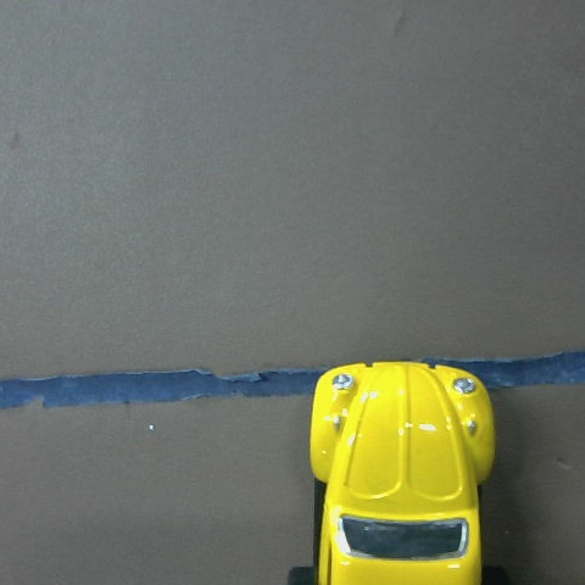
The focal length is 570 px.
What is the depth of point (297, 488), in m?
0.170
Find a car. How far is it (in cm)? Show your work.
Location: (400, 429)
Endpoints: (312, 468), (480, 482)
Span in the image = √((480 − 312)² + (482 − 468)²) = 169 px
Actual span ≈ 4.0 cm
Depth = focal length × actual span / span in the image = 570 × 4.0 / 169 = 13.5 cm
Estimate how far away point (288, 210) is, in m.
0.171
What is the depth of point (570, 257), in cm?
16.7
